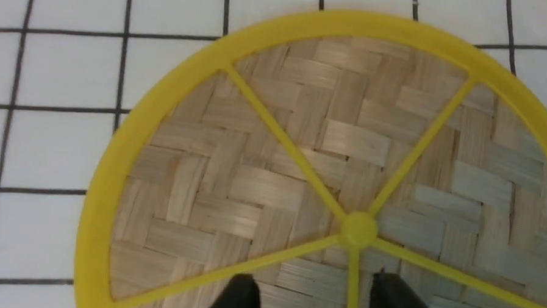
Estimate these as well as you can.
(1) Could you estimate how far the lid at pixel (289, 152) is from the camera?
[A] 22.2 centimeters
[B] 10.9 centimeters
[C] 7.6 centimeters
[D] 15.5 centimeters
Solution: A
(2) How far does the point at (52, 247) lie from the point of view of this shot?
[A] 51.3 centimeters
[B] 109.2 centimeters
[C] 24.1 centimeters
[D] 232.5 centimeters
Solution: C
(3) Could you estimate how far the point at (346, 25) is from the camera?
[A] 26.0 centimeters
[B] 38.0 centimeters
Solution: A
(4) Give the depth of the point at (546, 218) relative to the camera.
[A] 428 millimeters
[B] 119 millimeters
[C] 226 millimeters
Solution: C
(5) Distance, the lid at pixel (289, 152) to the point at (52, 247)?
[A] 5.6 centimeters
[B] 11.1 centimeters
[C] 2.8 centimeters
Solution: B
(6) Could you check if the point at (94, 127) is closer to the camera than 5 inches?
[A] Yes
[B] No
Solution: B
